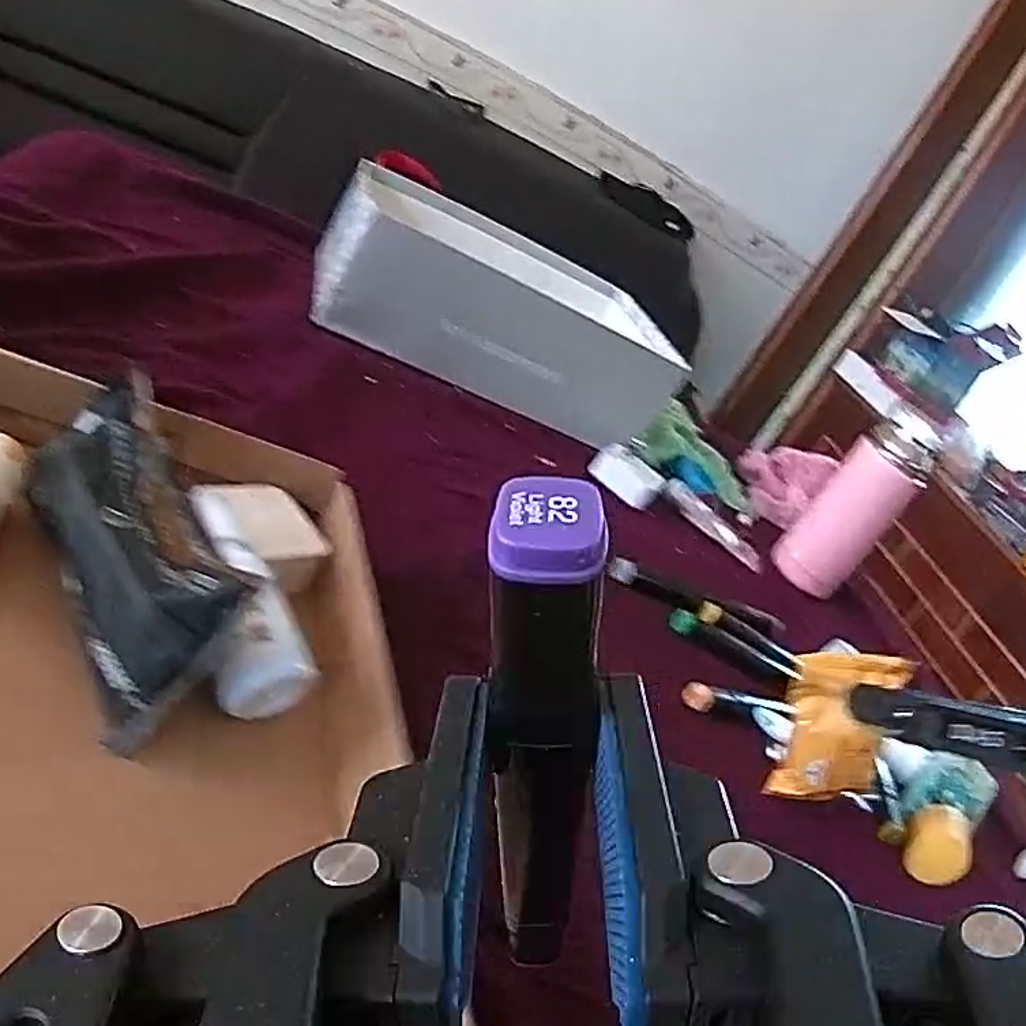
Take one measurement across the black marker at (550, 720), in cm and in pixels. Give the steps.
True size ≈ 1.5 cm
Edge pixels: (488, 720), (598, 720)
Size in pixels = 598 − 488 = 110 px
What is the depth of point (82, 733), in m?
0.224
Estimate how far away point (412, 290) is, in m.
0.577
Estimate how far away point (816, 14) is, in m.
1.679
